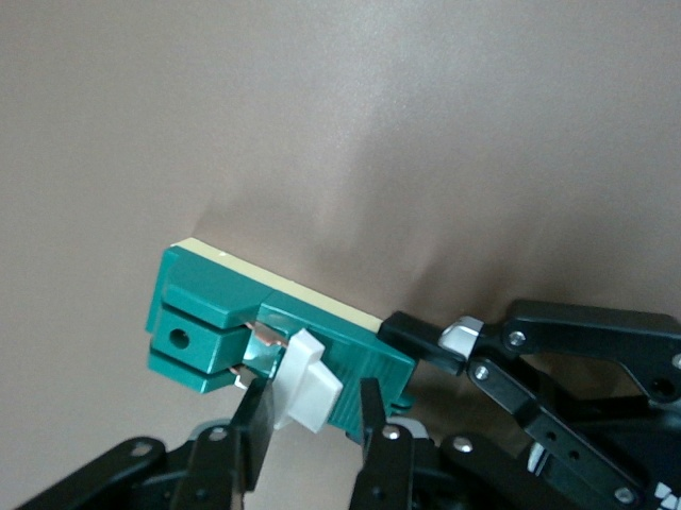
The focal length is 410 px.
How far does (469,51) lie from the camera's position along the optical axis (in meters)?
0.157

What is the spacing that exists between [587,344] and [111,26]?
0.768 ft

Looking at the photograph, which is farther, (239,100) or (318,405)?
(239,100)

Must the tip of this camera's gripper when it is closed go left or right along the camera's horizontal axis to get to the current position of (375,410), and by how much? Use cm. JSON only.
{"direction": "right", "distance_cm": 2.1}

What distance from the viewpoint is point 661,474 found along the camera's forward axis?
134mm

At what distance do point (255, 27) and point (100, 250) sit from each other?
0.134 metres

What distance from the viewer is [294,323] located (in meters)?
0.165

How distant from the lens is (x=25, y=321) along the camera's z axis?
0.760ft

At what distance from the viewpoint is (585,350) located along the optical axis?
5.51 inches

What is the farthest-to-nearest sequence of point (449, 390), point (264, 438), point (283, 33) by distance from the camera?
point (449, 390) → point (283, 33) → point (264, 438)

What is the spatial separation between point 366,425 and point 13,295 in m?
0.221

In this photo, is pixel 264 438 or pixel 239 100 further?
pixel 239 100

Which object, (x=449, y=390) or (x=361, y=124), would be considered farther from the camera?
(x=449, y=390)

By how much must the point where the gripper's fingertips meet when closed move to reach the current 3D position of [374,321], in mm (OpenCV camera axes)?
(24, -31, 19)

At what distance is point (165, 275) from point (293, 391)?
75mm

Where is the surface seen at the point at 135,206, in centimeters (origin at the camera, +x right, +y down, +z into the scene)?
(-10.2, -2.5, 20.0)

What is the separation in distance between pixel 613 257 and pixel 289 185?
0.137 metres

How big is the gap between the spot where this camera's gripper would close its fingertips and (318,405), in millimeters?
8

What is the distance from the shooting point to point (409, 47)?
0.527 ft

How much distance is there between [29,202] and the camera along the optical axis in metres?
0.212

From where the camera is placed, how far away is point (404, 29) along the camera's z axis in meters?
0.159

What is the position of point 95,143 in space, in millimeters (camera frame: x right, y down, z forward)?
(-120, -55, 197)

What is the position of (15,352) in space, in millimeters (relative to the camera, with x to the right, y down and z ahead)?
(-192, 56, 238)

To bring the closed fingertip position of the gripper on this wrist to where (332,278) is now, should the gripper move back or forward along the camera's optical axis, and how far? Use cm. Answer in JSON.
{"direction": "forward", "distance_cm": 2.5}

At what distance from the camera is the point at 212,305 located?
15.4cm

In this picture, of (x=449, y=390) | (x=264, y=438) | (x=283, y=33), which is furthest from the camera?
(x=449, y=390)

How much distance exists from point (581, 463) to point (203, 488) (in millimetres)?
125
